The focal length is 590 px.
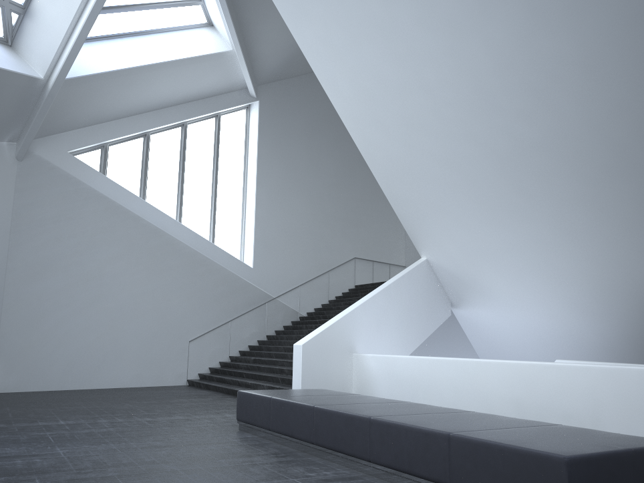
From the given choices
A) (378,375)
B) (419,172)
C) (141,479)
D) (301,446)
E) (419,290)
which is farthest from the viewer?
(419,290)

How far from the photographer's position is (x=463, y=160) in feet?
38.5

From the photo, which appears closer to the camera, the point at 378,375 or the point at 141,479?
the point at 141,479

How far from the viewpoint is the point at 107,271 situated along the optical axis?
52.1 ft

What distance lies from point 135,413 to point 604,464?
834 cm

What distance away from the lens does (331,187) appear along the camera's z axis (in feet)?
74.9

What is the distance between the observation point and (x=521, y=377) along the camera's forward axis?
9.08 metres

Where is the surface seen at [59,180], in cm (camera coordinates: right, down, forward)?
(-677, -157, 1521)

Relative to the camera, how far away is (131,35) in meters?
15.6

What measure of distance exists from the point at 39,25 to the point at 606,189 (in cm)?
1166

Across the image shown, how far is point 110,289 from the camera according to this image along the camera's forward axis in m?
15.9

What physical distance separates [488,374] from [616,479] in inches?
215

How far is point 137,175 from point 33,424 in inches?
392

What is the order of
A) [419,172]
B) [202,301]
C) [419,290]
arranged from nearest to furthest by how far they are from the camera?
1. [419,172]
2. [419,290]
3. [202,301]

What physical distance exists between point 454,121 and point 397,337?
604 cm

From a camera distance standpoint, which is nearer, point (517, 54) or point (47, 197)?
point (517, 54)

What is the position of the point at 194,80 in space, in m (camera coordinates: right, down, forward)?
(-3.79, -4.77, 17.52)

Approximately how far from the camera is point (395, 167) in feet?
45.6

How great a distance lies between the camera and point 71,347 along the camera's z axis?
15.0 meters

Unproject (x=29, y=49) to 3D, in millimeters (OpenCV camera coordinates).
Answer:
(-6413, -4221, 12931)

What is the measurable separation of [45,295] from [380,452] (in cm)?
1160

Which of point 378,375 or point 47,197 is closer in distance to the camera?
point 378,375

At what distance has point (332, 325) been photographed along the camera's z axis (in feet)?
41.3
